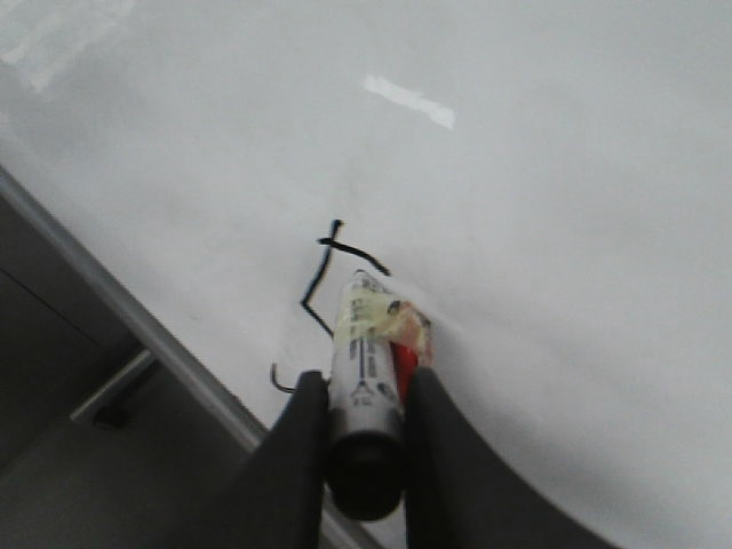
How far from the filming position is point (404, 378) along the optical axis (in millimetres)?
123

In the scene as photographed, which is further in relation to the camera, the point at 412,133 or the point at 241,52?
the point at 241,52

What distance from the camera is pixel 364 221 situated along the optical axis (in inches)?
9.29

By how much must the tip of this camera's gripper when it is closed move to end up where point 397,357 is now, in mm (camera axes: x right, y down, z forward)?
(6, -10, 14)

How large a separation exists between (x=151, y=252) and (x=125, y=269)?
0.03 m

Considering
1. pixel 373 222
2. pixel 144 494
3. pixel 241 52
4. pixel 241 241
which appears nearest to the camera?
pixel 373 222

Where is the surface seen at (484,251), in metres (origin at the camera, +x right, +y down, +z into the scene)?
(0.042, -0.004, 0.204)

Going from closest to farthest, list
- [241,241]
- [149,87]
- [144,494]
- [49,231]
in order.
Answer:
[241,241], [149,87], [49,231], [144,494]

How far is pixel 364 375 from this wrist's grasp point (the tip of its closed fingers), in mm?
10

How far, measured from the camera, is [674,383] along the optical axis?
0.17 m

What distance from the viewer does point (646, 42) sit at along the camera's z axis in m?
0.16

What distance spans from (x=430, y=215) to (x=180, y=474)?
1241 mm

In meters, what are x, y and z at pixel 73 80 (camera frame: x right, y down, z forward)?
(-0.187, -0.114, 0.356)

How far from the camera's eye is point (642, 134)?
167 mm

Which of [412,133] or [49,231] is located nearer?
[412,133]

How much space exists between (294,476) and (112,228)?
32.3cm

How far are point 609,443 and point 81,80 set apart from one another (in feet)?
1.15

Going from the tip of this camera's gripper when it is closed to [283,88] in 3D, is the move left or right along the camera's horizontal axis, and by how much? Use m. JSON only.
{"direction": "left", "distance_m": 0.040}

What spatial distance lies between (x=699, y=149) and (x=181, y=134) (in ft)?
0.79

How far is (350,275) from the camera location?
0.24 meters

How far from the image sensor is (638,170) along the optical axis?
16.9 cm

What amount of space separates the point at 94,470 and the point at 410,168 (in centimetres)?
135.7

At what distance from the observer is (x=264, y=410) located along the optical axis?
29.1cm

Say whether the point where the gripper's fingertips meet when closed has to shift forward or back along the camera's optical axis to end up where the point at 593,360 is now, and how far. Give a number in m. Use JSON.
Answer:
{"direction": "forward", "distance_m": 0.070}

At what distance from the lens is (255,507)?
68 millimetres

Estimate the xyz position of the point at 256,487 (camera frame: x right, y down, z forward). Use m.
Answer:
(-0.015, 0.029, 0.073)

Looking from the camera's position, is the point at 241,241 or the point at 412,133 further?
the point at 241,241
